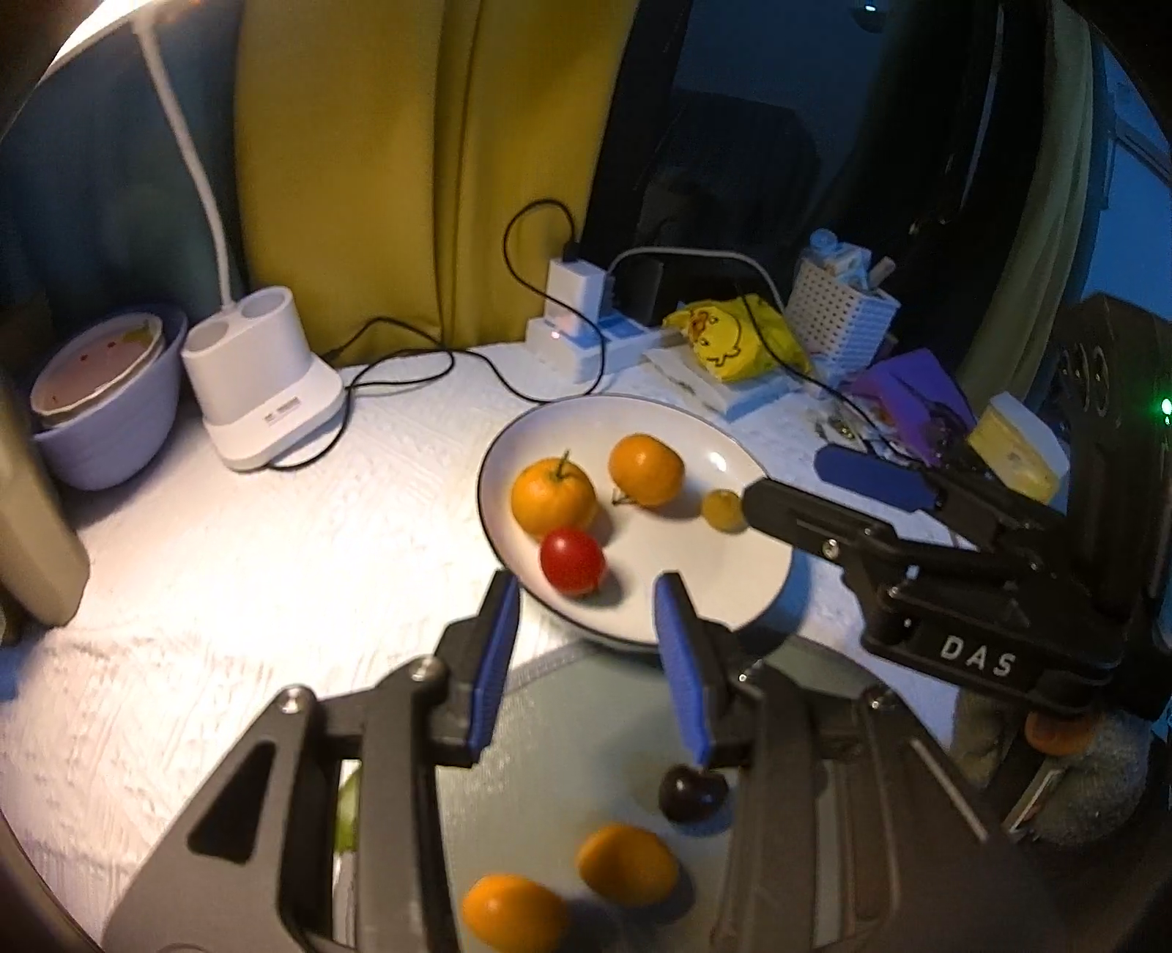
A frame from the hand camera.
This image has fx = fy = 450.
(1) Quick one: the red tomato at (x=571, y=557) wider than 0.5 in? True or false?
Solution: true
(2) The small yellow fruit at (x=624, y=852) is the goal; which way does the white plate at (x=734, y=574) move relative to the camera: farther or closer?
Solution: closer
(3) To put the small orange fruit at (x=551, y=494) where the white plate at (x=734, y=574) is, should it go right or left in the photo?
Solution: right
